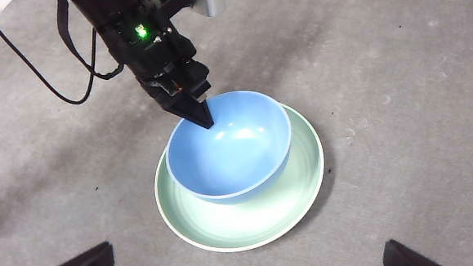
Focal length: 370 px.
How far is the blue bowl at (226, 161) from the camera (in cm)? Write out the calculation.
Real span ≈ 13.5 cm
Opposite edges: (182, 185), (283, 109)
Apparent span = √((283 - 182)² + (185 - 109)²) = 126 px
Distance = focal length · real span / apparent span = 370 · 13.5 / 126 = 39.6 cm
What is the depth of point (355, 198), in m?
0.40
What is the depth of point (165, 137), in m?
0.50
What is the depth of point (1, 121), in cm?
59.8
